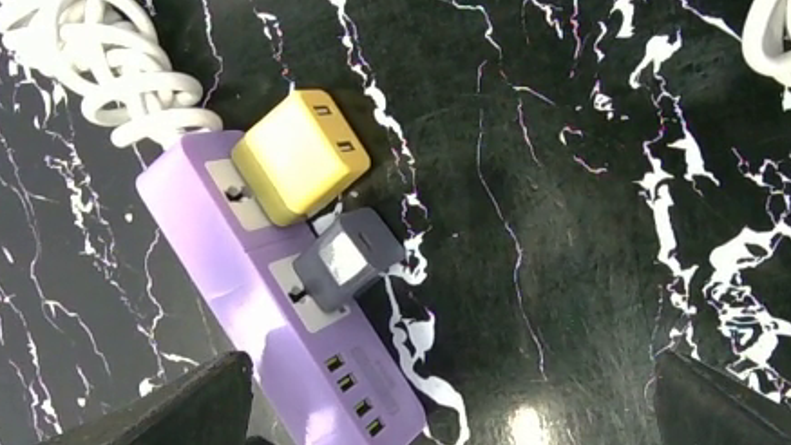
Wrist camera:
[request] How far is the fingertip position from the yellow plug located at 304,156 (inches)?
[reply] 6.4 inches
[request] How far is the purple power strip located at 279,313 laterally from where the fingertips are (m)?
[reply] Left 0.069 meters
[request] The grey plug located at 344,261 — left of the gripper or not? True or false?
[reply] True
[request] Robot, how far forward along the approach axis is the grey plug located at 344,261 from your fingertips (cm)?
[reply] 10.8 centimeters
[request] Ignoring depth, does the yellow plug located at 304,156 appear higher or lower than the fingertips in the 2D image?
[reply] Higher
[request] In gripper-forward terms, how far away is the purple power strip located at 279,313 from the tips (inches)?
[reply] 3.5 inches
